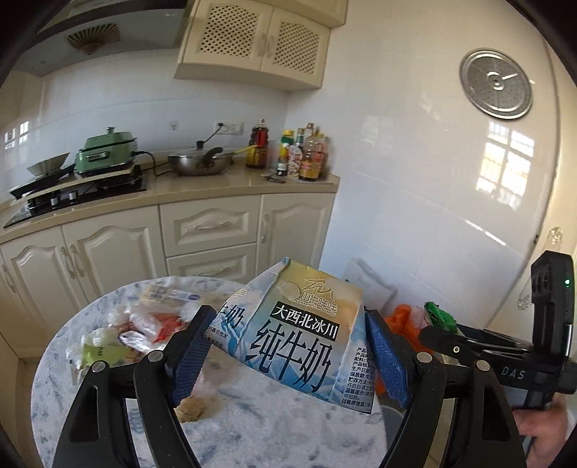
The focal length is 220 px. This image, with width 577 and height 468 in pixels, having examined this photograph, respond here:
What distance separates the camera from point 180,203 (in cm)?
69.3

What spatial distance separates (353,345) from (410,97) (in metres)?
0.928

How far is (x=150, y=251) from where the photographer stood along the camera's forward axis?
70.7 centimetres

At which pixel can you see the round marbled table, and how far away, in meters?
(270, 431), 0.208 meters

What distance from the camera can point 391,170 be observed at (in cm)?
79.3

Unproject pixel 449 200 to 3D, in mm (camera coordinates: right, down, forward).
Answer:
(542, -178, 619)

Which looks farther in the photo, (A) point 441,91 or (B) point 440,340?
(A) point 441,91

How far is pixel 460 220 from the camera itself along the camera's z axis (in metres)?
0.595

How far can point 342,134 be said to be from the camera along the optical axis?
953 millimetres

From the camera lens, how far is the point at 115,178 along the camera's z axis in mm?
678

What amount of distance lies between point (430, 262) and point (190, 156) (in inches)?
39.50

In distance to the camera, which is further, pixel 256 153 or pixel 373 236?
pixel 256 153

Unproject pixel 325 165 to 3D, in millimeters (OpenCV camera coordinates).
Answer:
(185, -449, 1089)

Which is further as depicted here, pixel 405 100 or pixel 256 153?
pixel 256 153

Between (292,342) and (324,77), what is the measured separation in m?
1.300

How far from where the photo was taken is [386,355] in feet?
0.276

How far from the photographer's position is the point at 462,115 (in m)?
0.483

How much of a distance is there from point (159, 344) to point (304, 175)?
36.60 inches
